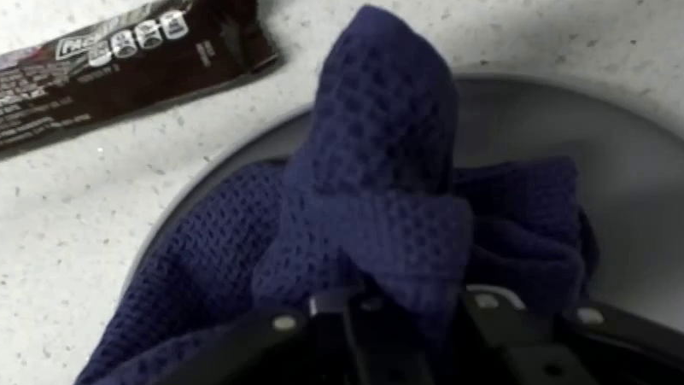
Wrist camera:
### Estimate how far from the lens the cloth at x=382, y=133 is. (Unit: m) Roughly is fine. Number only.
0.13

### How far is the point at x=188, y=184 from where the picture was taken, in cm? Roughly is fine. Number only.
23

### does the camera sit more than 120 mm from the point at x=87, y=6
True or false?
True.

